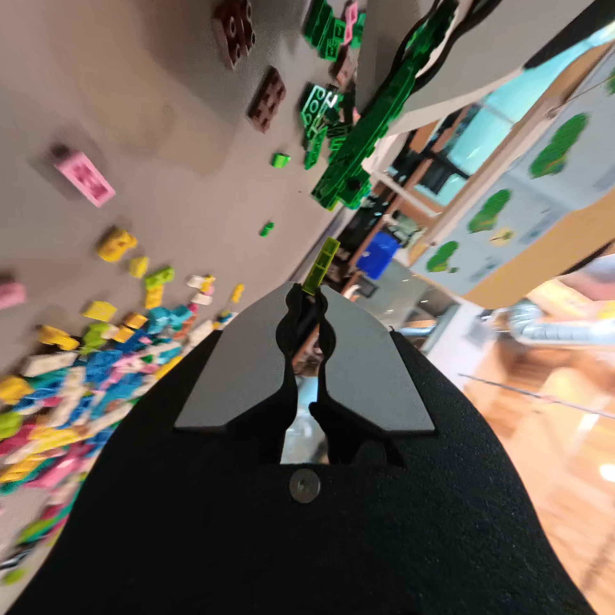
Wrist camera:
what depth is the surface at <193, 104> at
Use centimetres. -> 10.1 centimetres from the camera.
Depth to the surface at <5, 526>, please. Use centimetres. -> I'd say 16.9 centimetres.
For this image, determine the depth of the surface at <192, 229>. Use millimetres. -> 146 millimetres, roughly.
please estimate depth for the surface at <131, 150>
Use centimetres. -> I'd estimate 9.1 centimetres.
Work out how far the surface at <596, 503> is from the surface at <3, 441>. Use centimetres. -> It's about 346.8 centimetres.
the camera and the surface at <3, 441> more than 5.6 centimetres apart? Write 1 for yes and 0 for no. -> 1
